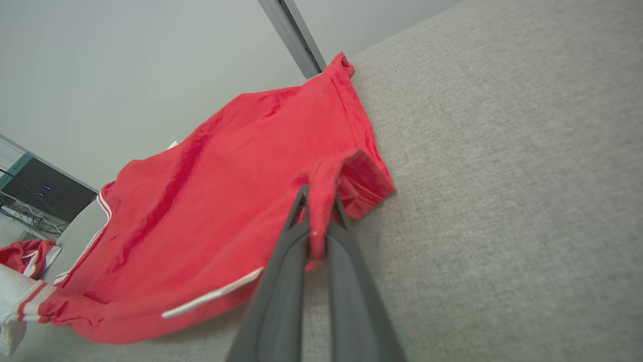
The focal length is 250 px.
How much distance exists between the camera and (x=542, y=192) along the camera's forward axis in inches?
4.46

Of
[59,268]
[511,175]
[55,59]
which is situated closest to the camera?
[511,175]

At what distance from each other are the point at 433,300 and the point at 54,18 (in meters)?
0.874

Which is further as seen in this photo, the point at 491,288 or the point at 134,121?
the point at 134,121

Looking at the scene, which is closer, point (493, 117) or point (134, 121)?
point (493, 117)

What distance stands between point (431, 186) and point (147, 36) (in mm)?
700

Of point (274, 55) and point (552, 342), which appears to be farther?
point (274, 55)

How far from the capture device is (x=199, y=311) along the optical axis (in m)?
0.152

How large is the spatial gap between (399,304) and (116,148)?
1.007 metres

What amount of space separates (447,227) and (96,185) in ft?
4.095

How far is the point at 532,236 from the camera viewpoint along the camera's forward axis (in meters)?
0.106

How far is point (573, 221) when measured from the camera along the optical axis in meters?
0.101

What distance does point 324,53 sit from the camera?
57.8 cm

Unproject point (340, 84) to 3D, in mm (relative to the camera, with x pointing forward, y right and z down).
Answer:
(230, 20, -88)

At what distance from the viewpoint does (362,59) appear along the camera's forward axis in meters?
0.294

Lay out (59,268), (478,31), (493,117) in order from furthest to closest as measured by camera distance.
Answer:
(59,268)
(478,31)
(493,117)

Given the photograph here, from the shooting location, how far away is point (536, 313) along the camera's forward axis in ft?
0.298

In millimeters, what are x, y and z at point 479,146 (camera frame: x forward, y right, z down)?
(143, 94, -19)

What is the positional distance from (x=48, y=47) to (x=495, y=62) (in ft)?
2.992

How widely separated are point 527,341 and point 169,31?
73.4 centimetres

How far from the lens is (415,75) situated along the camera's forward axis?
21.5 centimetres

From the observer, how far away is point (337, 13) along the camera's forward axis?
51.6 centimetres

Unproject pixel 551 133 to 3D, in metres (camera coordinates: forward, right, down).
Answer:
(0.127, 0.125, -0.024)
